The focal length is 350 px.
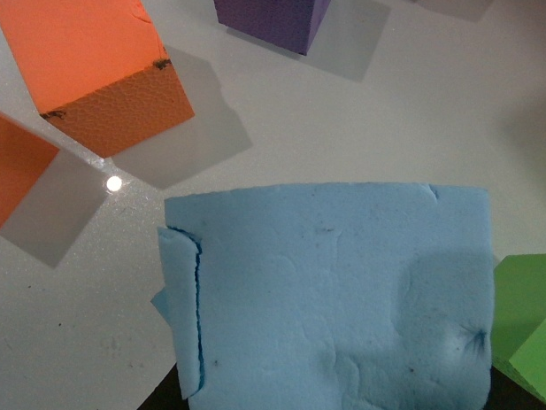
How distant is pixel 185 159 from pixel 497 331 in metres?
0.177

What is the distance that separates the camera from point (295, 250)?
0.198ft

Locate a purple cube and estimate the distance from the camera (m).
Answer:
(272, 18), 0.199 m

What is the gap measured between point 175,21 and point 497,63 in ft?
0.679

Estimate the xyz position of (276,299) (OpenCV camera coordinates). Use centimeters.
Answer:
(0.1, 1.6, 6.0)

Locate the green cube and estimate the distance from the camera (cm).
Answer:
(528, 320), 13.7 cm

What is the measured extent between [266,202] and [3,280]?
206 mm

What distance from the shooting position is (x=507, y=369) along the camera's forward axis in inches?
5.18

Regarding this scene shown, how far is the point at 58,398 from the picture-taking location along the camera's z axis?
18.5 centimetres

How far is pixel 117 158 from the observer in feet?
0.684

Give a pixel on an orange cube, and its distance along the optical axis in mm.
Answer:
(96, 71), 149 mm

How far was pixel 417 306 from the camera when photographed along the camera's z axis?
60 mm

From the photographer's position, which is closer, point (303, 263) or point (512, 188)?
point (303, 263)

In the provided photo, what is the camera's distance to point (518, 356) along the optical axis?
128mm

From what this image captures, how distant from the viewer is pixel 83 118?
0.526 ft

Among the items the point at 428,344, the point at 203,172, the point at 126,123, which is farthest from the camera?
the point at 203,172

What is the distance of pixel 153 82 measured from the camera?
162 millimetres

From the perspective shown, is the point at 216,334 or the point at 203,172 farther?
the point at 203,172

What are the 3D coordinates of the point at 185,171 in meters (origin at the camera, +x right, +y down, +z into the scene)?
(-0.052, -0.020, 0.208)

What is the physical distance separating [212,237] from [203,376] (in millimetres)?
25
